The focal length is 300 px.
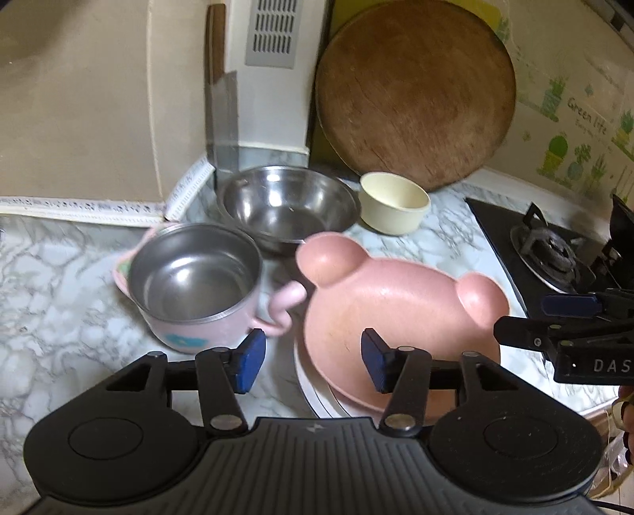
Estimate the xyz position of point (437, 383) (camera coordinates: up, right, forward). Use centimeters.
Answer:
(-4.1, 4.1, 8.6)

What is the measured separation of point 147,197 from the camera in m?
0.300

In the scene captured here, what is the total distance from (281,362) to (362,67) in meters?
0.430

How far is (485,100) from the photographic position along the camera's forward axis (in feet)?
1.359

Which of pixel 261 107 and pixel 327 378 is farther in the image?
pixel 261 107

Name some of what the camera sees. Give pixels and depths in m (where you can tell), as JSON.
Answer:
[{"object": "pink steel-lined cup", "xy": [194, 285], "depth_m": 0.292}, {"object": "cream bowl", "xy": [394, 202]}, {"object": "stove", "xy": [555, 254], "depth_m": 0.419}, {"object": "white plate", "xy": [313, 384], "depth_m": 0.222}, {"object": "round board", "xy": [416, 95], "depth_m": 0.420}, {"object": "cleaver", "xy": [222, 111], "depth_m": 0.389}]

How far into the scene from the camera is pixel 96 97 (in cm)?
21.0

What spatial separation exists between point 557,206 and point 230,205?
91.6 cm

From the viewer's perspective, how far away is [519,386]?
2.55 inches

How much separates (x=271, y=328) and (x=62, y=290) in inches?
11.21

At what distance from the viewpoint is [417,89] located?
412 millimetres

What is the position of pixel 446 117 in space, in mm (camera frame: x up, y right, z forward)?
(259, 238, 447)

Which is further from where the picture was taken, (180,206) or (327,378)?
(180,206)

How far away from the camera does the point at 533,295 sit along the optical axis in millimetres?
388

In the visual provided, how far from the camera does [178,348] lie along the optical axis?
235 mm

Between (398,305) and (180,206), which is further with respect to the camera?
(180,206)

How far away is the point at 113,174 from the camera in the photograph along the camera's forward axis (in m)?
0.277

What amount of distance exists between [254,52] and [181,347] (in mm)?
442
